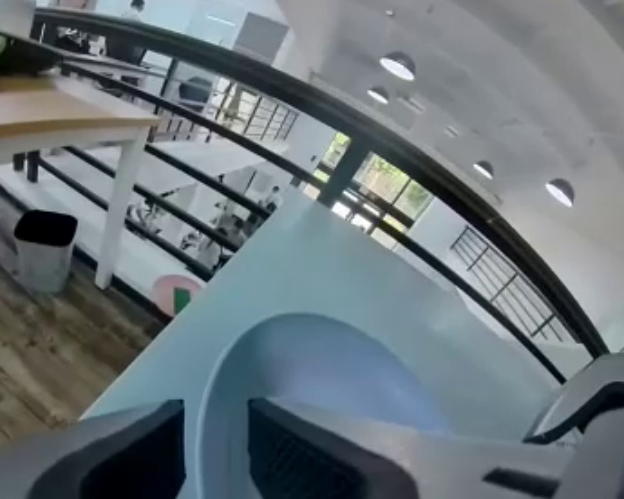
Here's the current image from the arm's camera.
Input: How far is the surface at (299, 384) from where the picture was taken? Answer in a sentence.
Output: The z-distance from the camera to the surface at (299, 384) is 21.4 centimeters.
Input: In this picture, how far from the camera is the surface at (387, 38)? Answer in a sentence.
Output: From the viewpoint of this photo, the surface at (387, 38) is 498.8 centimeters away.
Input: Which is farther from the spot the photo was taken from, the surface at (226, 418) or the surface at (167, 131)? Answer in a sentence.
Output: Ranking the surface at (226, 418) and the surface at (167, 131) by depth, the farther comes out as the surface at (167, 131).
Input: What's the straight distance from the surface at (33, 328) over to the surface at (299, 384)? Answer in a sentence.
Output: Between the surface at (33, 328) and the surface at (299, 384), the distance is 106.6 centimeters.
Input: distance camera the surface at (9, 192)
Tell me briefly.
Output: The depth of the surface at (9, 192) is 84.4 centimeters.
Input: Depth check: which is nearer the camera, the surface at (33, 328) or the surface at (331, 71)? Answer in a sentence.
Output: Out of the surface at (33, 328) and the surface at (331, 71), closest to the camera is the surface at (33, 328).
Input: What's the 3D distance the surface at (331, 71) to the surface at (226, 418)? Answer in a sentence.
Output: The segment joining the surface at (331, 71) and the surface at (226, 418) has a length of 715.9 centimeters.
